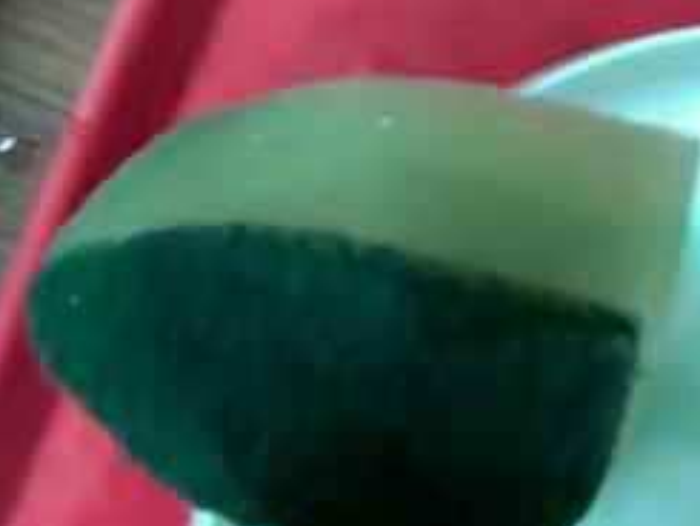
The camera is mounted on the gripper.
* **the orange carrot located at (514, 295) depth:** no orange carrot in view
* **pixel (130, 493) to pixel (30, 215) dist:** 1.9 inches
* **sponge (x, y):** (347, 324)
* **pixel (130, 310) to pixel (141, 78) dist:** 2.7 inches
